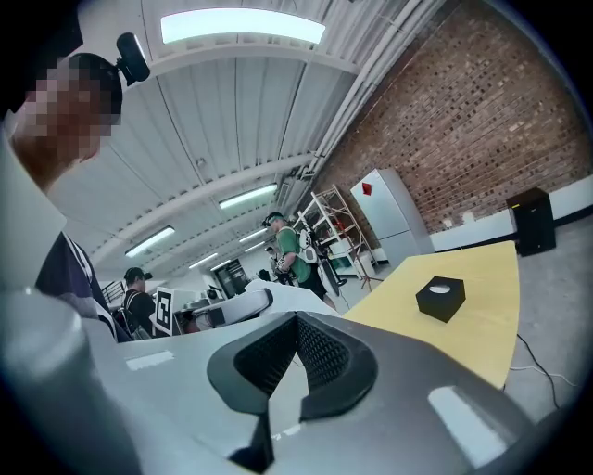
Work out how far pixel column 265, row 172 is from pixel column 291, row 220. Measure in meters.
approx 1.94 m
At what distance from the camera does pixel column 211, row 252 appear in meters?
It's 4.33 m away.
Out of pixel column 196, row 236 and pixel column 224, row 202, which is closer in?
Pixel column 224, row 202 is closest.
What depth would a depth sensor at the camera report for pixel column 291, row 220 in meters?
4.17 m.
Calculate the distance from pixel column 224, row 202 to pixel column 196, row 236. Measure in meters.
Close to 1.98 m.
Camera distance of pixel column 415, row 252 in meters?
Pixel column 415, row 252 sits about 1.39 m away.
